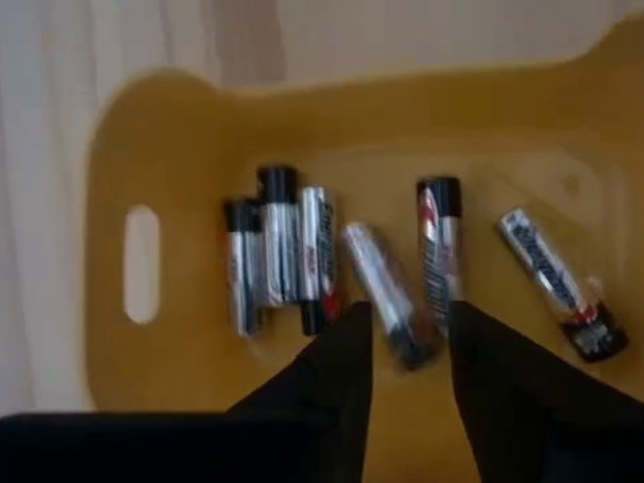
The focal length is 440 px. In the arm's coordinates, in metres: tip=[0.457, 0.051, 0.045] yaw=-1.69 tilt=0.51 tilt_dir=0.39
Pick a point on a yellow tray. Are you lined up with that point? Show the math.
Yellow tray: at (136, 121)
Going straight down, the gripper lands at: (422, 314)
Offset right in the image ≈ -0.068 m
Offset up in the image ≈ 0.052 m
Image right, in the arm's axes = (cos(yaw), sin(yaw)) = (cos(-1.69), sin(-1.69)) = (-0.119, -0.993)
Image up, in the arm's axes = (-sin(yaw), cos(yaw)) = (0.993, -0.119)
Move = offset right × image right + offset up × image up = -0.068 × (-0.119, -0.993) + 0.052 × (0.993, -0.119) = (0.060, 0.061) m
Goal = tip + move = (0.457, 0.051) + (0.060, 0.061) = (0.517, 0.112) m
Length of the move = √(0.060² + 0.061²) = 0.086 m
Lined up (within 0.02 m)? 0.086 ≥ 0.02, so no
